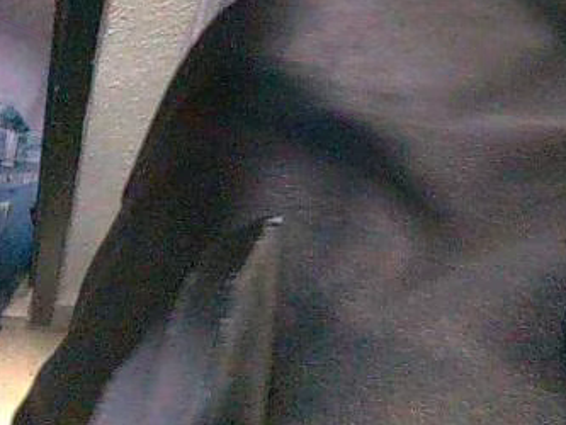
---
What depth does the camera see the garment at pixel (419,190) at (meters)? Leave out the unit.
0.121
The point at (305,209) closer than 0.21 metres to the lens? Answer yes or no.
Yes.
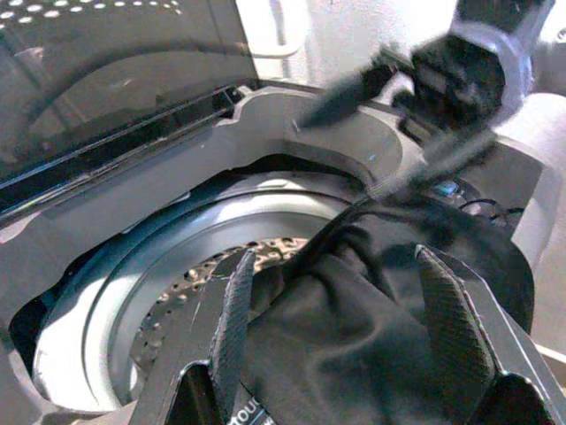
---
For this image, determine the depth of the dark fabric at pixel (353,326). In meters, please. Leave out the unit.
0.199
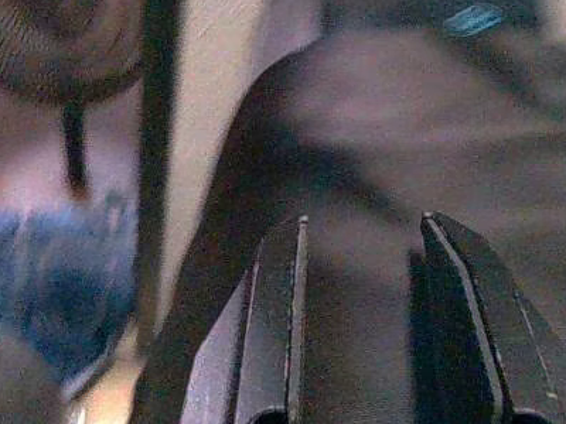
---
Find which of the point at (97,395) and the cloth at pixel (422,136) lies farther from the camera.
point at (97,395)
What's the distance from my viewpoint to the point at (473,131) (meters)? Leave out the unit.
0.154
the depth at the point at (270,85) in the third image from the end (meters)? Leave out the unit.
0.142
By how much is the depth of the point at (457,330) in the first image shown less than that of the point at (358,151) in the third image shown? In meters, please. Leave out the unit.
0.047
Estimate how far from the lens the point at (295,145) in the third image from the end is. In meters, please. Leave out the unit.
0.130
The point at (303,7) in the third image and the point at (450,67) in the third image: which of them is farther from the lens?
point at (303,7) in the third image
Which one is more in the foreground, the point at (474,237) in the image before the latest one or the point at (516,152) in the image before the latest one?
point at (474,237) in the image before the latest one
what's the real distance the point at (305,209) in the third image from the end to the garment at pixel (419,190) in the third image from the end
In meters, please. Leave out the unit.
0.020
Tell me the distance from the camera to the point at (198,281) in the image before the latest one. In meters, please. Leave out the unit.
0.577
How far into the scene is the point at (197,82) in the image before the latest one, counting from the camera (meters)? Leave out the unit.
0.474
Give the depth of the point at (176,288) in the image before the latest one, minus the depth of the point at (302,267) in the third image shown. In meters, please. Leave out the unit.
0.469
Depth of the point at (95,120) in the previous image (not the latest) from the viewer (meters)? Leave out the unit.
0.406
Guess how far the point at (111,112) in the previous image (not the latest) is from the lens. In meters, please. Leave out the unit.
0.416
